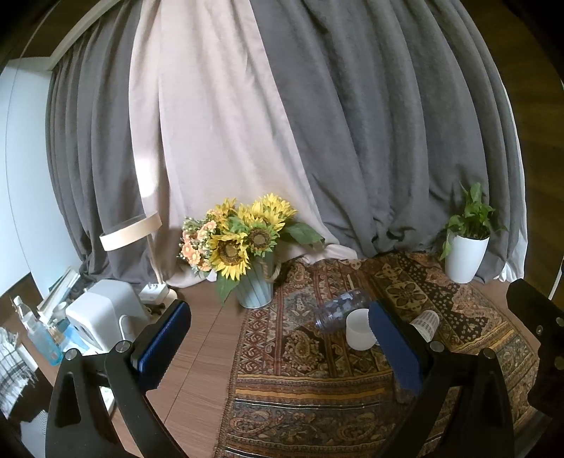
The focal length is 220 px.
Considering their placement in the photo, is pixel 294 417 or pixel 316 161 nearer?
pixel 294 417

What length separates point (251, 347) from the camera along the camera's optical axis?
430 millimetres

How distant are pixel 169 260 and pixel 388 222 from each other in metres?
0.729

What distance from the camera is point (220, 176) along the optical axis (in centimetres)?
55.0

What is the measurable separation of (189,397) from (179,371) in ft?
0.249

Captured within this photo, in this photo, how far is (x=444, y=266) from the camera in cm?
53.1

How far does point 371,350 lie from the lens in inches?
14.45

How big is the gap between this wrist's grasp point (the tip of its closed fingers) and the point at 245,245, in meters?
0.274

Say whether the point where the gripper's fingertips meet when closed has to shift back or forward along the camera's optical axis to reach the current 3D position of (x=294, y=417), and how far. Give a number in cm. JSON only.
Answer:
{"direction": "forward", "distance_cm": 13.4}

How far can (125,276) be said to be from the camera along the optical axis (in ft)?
2.299

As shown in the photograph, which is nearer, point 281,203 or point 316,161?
point 281,203

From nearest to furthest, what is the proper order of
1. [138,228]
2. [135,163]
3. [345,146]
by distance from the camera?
[138,228]
[345,146]
[135,163]

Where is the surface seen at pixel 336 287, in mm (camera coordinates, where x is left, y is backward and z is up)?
(-160, -589, -135)

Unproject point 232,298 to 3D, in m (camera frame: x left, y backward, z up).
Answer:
(0.139, -0.610, -0.172)

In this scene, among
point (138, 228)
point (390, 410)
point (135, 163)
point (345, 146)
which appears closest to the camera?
point (390, 410)

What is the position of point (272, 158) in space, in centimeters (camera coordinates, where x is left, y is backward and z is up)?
(1.7, -51.8, 20.4)

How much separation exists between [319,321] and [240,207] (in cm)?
30.1

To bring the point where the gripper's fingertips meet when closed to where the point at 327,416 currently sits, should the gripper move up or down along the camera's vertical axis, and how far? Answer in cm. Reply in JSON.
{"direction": "down", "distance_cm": 25.0}

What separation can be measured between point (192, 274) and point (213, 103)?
0.554 metres

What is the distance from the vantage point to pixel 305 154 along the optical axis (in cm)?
57.1

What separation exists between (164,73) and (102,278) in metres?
0.895

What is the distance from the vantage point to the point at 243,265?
409mm

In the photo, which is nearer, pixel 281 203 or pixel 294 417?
pixel 294 417

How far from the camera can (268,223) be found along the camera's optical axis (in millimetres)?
481

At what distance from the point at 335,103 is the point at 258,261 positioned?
0.412 metres

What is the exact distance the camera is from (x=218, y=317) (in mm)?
537

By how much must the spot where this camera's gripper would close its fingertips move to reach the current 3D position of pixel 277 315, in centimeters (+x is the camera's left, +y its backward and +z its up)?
(0.4, -38.7, -15.3)
